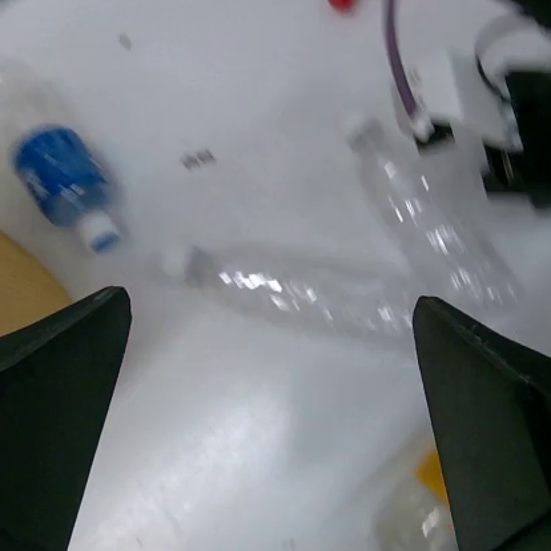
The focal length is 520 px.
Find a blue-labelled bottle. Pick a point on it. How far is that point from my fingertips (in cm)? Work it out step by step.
Where the fingertips would meet: at (268, 303), depth ≈ 14.9 cm
Blue-labelled bottle: at (55, 165), depth ≈ 44.2 cm
Forward = object depth − fingertip depth = 44.2 − 14.9 = 29.3 cm
Right of the fingertips ≈ -19.4 cm
Down from the fingertips ≈ -8.4 cm
Total distance = √(forward² + right² + down²) = √(29.3² + (-19.4)² + (-8.4)²) = 36.1 cm
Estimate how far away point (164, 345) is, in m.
0.45
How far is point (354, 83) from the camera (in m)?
0.51
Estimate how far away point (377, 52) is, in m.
0.52
